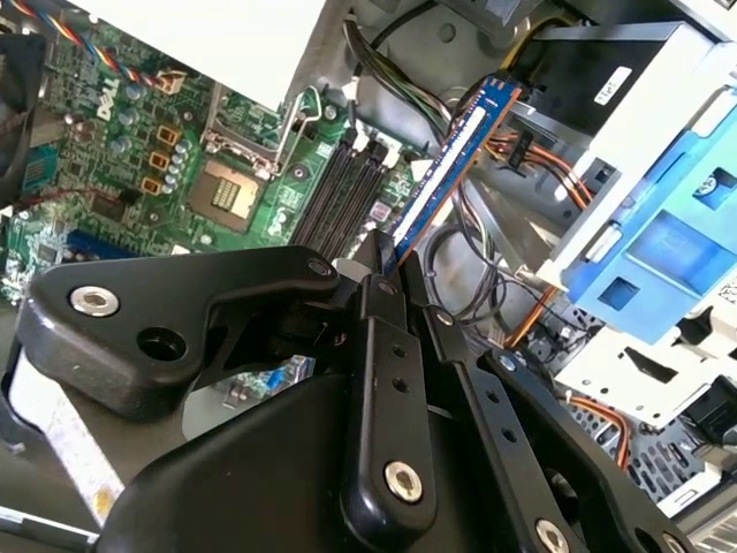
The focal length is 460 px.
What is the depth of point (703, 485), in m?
0.211
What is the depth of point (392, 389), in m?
0.080
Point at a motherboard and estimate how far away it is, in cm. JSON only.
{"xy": [180, 166], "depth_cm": 29.4}
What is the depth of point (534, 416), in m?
0.103
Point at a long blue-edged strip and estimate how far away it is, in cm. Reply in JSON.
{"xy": [498, 95], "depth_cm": 13.5}
